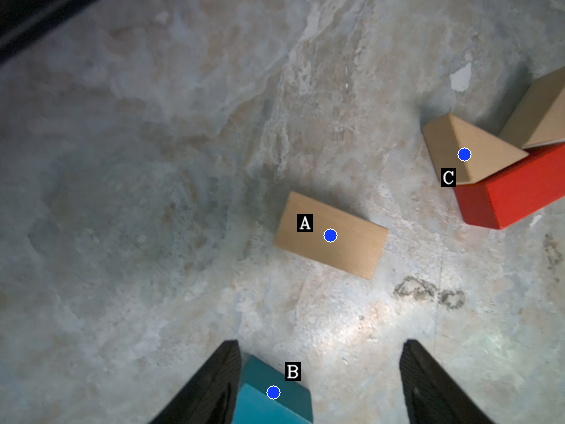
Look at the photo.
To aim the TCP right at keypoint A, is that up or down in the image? Up
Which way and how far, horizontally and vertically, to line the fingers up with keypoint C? Right 3 inches; up 2 inches
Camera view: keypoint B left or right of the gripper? Left
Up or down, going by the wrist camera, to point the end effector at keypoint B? Down
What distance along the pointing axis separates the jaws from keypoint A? 2 inches
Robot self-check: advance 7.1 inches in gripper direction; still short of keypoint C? No
